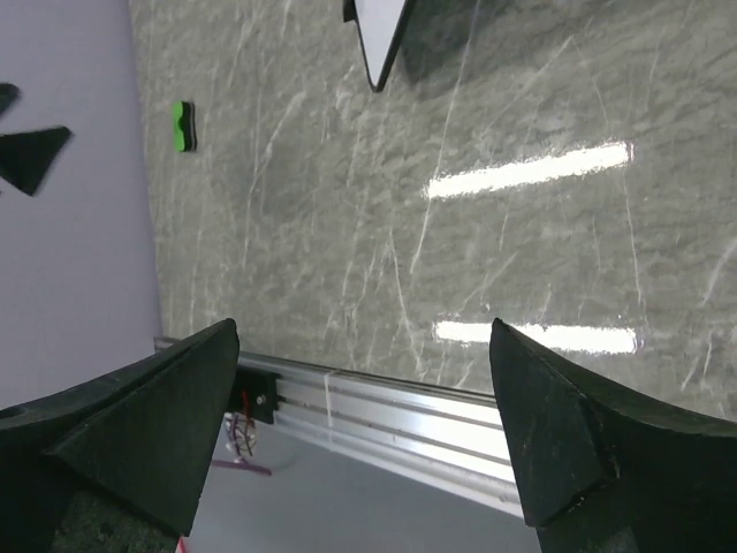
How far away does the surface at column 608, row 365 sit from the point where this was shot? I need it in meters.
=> 0.315
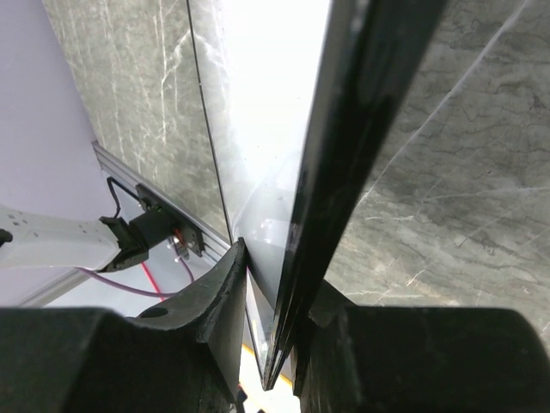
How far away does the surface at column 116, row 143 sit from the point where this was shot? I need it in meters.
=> 0.654
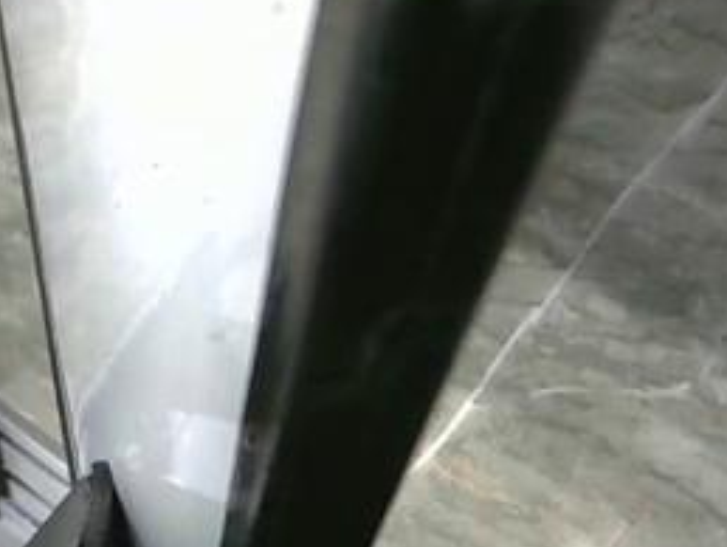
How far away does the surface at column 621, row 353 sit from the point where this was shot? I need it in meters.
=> 0.280
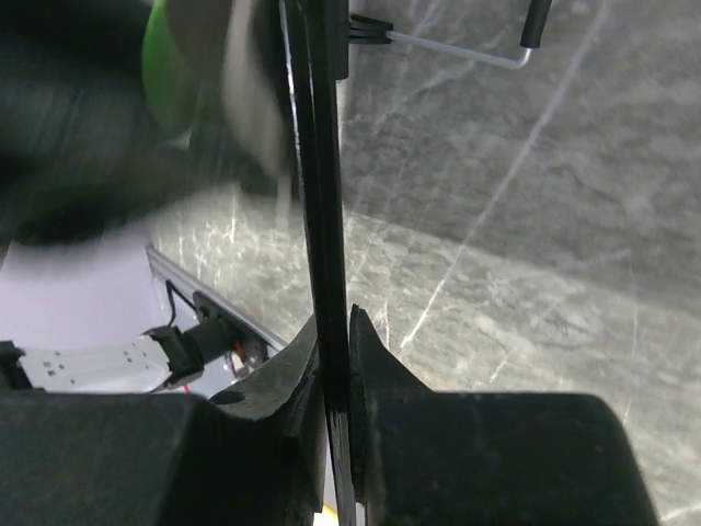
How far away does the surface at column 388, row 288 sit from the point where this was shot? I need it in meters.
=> 0.401
